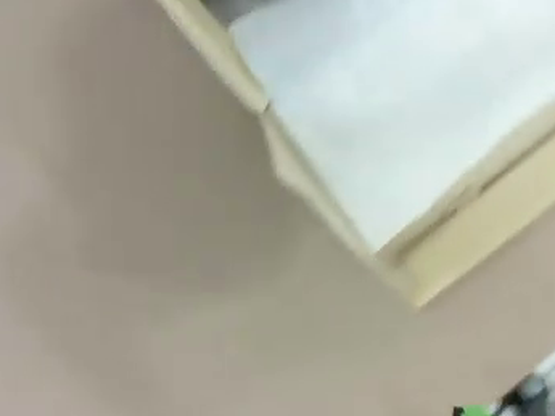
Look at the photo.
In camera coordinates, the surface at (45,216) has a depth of 407 mm.
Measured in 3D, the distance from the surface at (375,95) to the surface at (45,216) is 252 mm.
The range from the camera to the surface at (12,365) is 443 mm.
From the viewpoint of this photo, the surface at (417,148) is 351 mm away.
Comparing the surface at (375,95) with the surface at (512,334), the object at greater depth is the surface at (512,334).
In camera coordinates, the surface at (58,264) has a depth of 421 mm.
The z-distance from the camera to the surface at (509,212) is 425 mm.
